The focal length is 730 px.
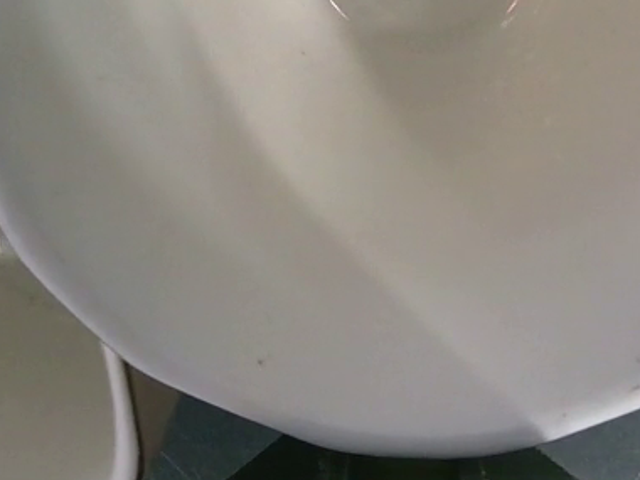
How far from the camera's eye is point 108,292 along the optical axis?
95 millimetres

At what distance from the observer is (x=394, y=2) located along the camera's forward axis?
0.545 ft

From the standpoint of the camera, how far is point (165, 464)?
8.56 inches

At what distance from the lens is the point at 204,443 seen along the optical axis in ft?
0.71

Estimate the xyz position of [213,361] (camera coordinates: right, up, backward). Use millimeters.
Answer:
(-13, -15, -93)

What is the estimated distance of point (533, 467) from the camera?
87 mm

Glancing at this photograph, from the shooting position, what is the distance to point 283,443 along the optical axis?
100 millimetres

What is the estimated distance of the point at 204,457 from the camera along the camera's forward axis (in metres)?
0.22

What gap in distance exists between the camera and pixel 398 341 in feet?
0.32

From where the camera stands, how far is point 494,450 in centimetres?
9.0
